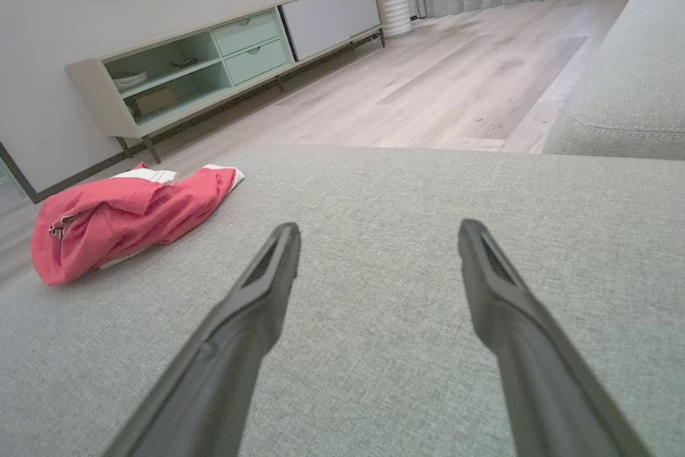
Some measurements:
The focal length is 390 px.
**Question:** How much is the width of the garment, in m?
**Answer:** 0.07 m.

